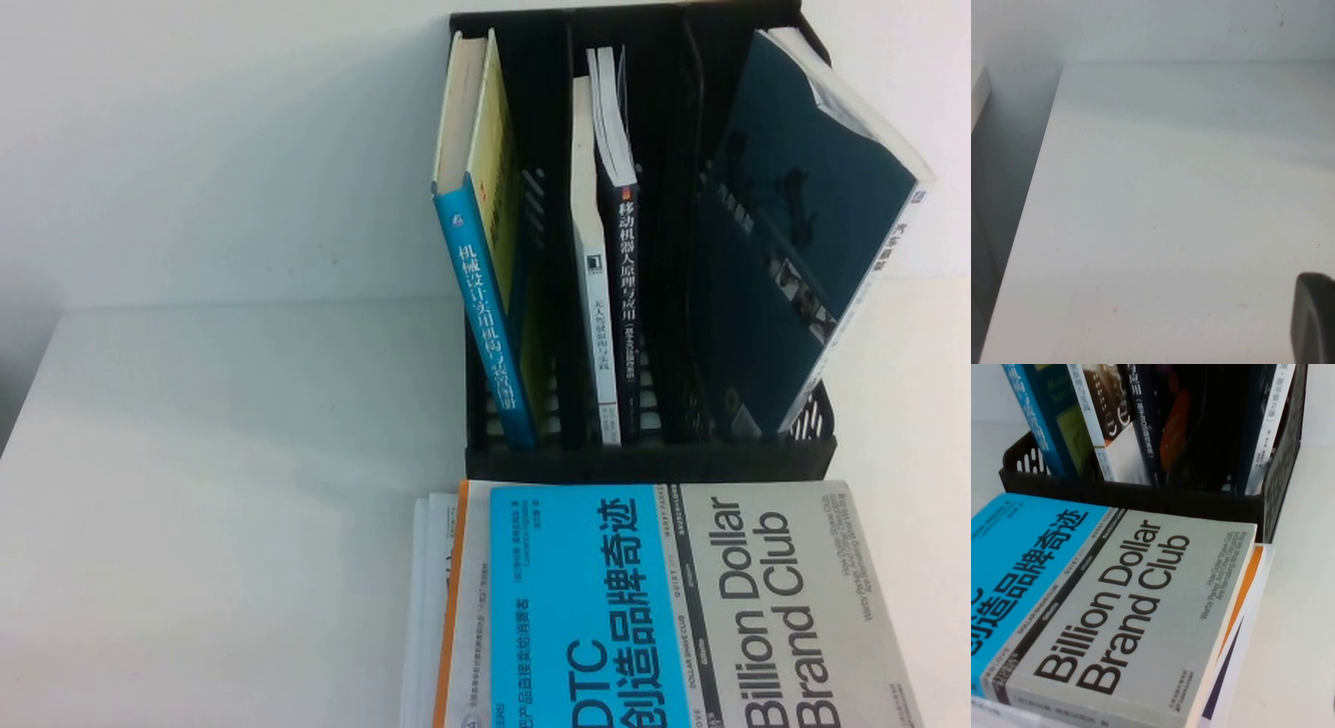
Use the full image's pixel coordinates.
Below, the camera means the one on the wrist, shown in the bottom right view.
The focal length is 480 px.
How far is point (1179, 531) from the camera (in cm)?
37.3
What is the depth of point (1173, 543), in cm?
36.2
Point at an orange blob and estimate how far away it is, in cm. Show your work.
Location: (1174, 425)
Endpoints: (1167, 471), (1184, 389)
Span in the image = √((1184 - 1167)² + (471 - 389)²) = 84 px
Actual span ≈ 9.2 cm
Depth = focal length × actual span / span in the image = 480 × 9.2 / 84 = 52.6 cm
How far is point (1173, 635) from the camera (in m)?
0.29
